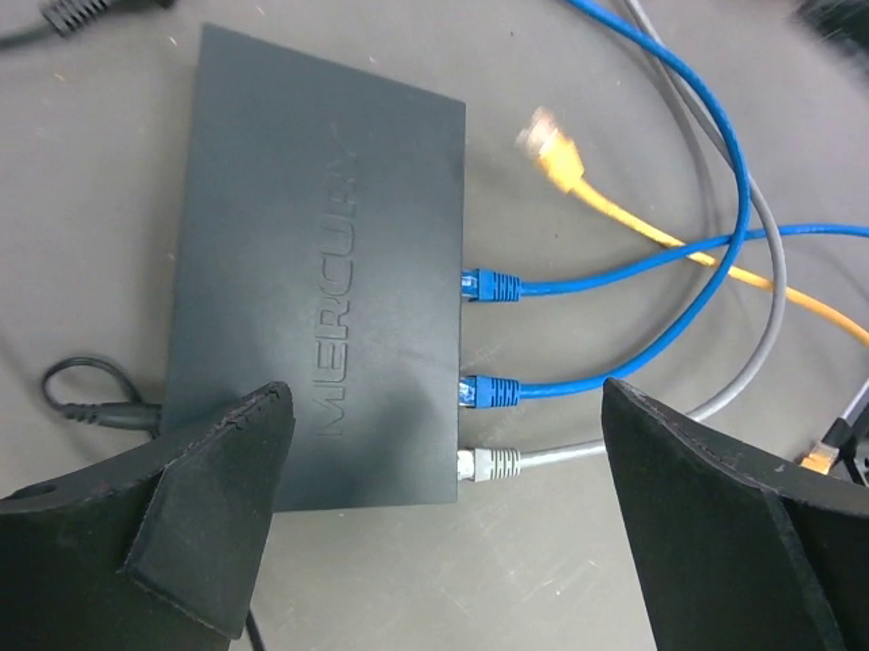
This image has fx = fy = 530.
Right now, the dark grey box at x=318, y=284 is 6.3 centimeters from the gripper tips.
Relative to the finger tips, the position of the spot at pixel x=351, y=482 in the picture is lower.
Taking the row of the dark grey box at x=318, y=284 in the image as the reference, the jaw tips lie below it.
